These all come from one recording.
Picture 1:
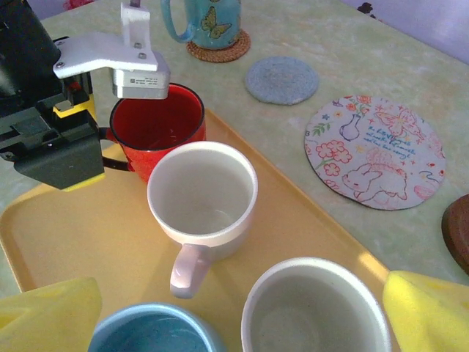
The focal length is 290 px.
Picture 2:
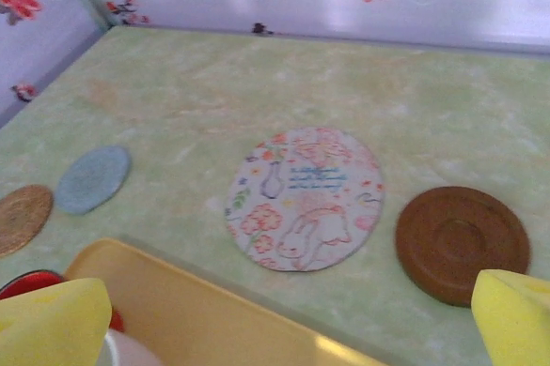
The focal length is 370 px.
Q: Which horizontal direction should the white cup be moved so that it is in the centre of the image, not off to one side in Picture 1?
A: Left
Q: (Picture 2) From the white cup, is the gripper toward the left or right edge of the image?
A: Right
